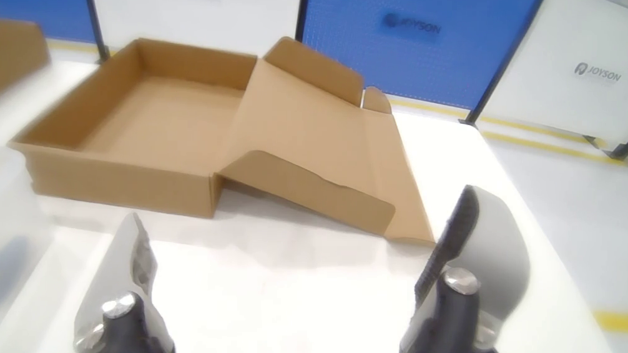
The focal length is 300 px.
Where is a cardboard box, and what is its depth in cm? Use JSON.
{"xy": [164, 122], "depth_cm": 45.6}
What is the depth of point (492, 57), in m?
2.150
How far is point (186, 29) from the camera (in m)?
2.175
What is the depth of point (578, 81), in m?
2.222
